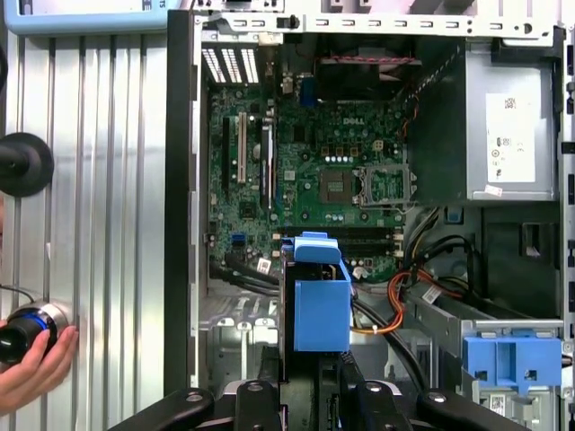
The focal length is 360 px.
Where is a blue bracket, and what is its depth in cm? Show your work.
Location: (322, 313)
Edge pixels: (295, 294), (350, 289)
Span in pixels = √((350 − 295)² + (294 − 289)²) = 55 px
Physical span ≈ 2.0 cm
Distance = focal length × physical span / span in pixels = 360 × 2.0 / 55 = 13.1 cm
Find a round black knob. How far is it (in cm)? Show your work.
Location: (27, 161)
Edge pixels: (26, 133), (26, 196)
Span in pixels = 196 − 133 = 63 px
Physical span ≈ 8.1 cm
Distance = focal length × physical span / span in pixels = 360 × 8.1 / 63 = 46.3 cm
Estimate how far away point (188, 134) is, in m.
0.292
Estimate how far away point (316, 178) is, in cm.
44.8
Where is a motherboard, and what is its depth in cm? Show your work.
Location: (298, 165)
Edge pixels: (210, 176), (410, 182)
Span in pixels = √((410 − 210)² + (182 − 176)²) = 200 px
Physical span ≈ 24.5 cm
Distance = focal length × physical span / span in pixels = 360 × 24.5 / 200 = 44.1 cm
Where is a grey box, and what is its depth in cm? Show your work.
Location: (452, 152)
Edge pixels: (478, 43), (483, 200)
Span in pixels = √((483 − 478)² + (200 − 43)²) = 157 px
Physical span ≈ 14.0 cm
Distance = focal length × physical span / span in pixels = 360 × 14.0 / 157 = 32.1 cm
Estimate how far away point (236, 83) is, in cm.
43.8
